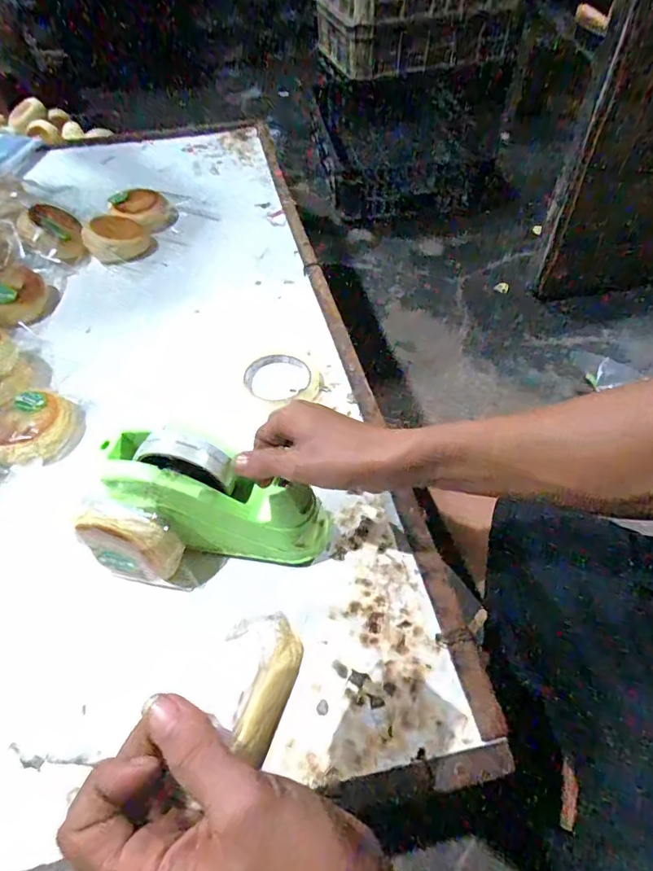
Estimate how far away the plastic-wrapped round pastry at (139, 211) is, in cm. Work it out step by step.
Opposite edges: (113, 195), (174, 223)
True size ≈ 11.5 cm
Size in pixels = √((174 − 113)² + (223 − 195)²) = 67 px
Focal length ≈ 500 px
Distance from the camera = focal length × true size ÷ size in pixels = 500 × 11.5 ÷ 67 = 85.8 cm
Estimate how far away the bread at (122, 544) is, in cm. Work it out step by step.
Opposite edges: (74, 519), (180, 566)
True size ≈ 10.1 cm
Size in pixels = √((180 − 74)² + (566 − 519)²) = 116 px
Distance from the camera = focal length × true size ÷ size in pixels = 500 × 10.1 ÷ 116 = 43.5 cm
